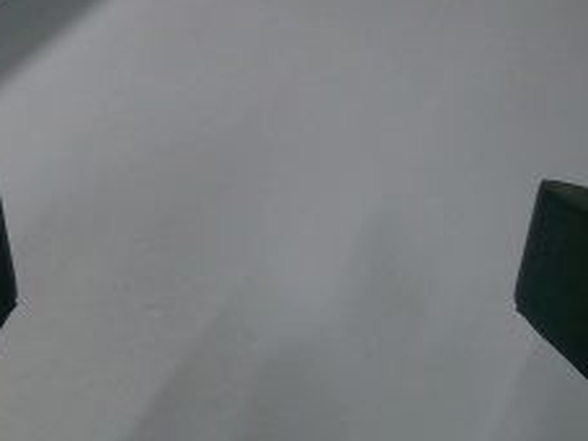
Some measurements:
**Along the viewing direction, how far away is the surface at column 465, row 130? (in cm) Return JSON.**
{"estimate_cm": 17.9}

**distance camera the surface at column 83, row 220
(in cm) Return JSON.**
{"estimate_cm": 16.3}

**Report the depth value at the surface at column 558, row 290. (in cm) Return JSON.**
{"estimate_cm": 9.0}

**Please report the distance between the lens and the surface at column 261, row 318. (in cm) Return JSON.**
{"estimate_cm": 14.8}

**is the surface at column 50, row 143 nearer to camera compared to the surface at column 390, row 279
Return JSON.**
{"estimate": false}

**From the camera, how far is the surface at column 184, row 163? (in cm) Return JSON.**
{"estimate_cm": 17.3}

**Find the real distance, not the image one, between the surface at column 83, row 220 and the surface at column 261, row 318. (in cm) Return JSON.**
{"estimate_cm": 6.3}

